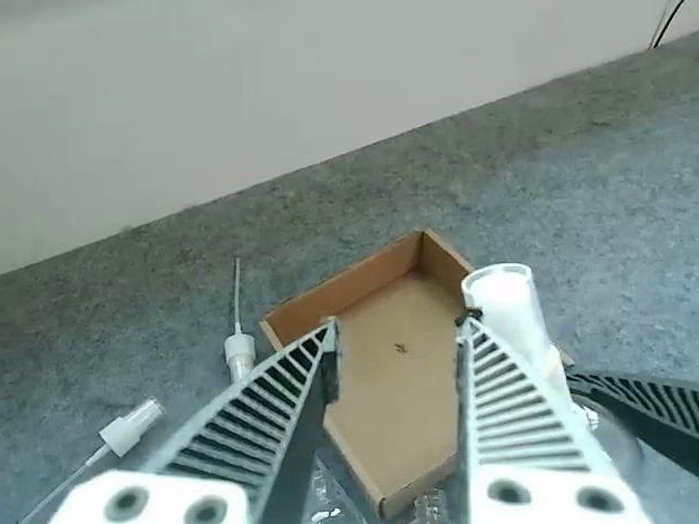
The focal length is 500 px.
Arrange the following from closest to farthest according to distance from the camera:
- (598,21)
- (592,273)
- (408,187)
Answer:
1. (592,273)
2. (408,187)
3. (598,21)

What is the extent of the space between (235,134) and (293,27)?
4.34 inches

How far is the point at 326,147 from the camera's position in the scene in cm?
53.2

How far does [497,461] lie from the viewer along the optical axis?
0.276ft

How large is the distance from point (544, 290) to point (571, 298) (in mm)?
20

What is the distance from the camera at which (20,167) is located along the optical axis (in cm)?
42.2

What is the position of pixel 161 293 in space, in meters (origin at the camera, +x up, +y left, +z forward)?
(-0.028, 0.166, 0.444)

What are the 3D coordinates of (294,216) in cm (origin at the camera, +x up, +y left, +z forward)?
(4.4, 5.3, 49.0)

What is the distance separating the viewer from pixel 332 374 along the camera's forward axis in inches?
4.95

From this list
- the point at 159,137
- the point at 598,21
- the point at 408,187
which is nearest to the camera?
the point at 159,137

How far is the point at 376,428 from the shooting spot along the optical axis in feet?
1.134

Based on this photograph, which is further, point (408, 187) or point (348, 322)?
point (408, 187)

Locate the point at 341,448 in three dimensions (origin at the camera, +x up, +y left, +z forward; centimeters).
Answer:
(-11.0, 0.5, 29.8)

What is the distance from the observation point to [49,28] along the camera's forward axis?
1.186ft

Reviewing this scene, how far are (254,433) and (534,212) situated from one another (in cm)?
42.0

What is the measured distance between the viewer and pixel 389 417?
1.146 feet

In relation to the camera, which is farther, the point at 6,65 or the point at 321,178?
the point at 321,178

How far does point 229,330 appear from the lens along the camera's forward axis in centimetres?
41.2

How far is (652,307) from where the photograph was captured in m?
0.387

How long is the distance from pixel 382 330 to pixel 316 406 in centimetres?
28.3

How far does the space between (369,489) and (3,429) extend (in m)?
0.282

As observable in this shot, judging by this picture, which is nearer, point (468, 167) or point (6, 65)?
point (6, 65)

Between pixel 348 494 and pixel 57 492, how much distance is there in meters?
0.197
